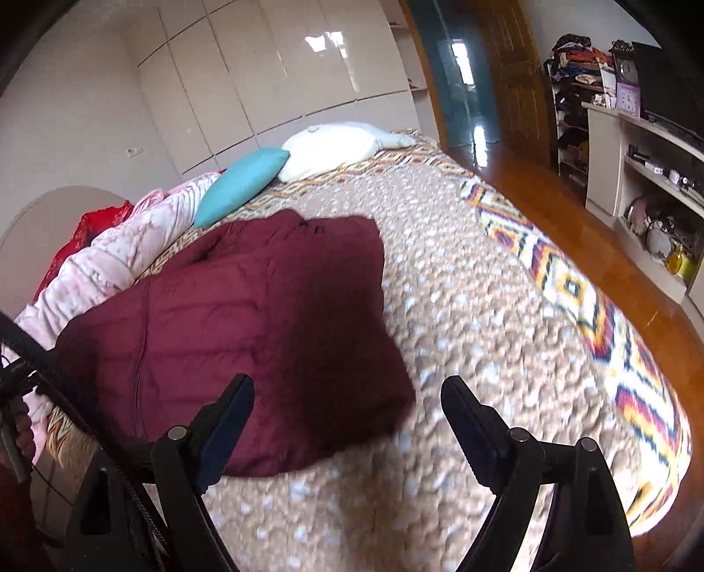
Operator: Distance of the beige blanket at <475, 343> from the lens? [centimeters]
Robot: approx. 23.0 cm
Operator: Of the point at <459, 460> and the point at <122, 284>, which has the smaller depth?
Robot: the point at <459, 460>
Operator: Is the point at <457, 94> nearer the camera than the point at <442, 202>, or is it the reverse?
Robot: the point at <442, 202>
